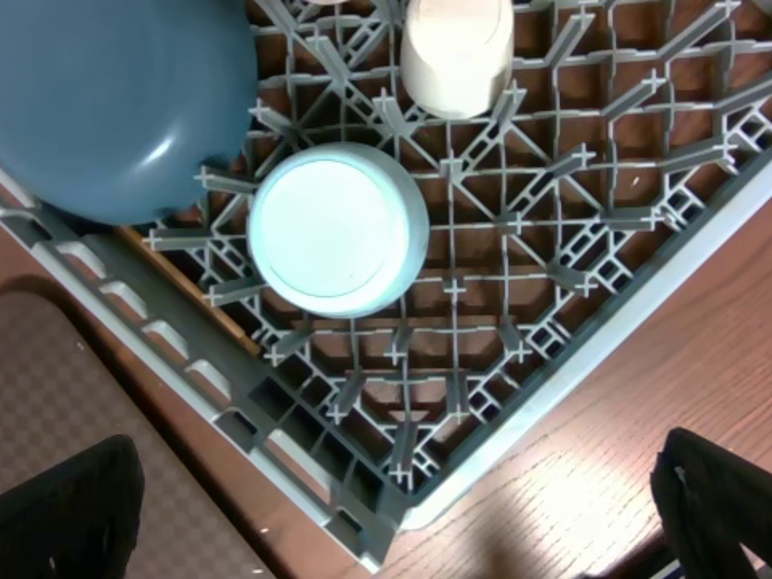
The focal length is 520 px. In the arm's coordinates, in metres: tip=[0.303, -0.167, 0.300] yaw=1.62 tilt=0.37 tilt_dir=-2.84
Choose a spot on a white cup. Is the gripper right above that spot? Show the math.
White cup: at (455, 45)
Where the gripper would land: (431, 305)
Error right in the image ≈ 0.016 m
Error up in the image ≈ 0.152 m
Image right, in the arm's axes = (cos(yaw), sin(yaw)) = (cos(1.62), sin(1.62)) = (-0.049, 0.999)
Image up, in the arm's axes = (-sin(yaw), cos(yaw)) = (-0.999, -0.049)
Move = error right · image right + error up · image up = 0.016 · (-0.049, 0.999) + 0.152 · (-0.999, -0.049) = (-0.153, 0.009) m
Target = tip + move = (0.303, -0.167) + (-0.153, 0.009) = (0.150, -0.158) m
Length of the move = √((-0.153)² + 0.009²) = 0.153 m
Lined up (within 0.02 m)? 0.153 ≥ 0.02, so no
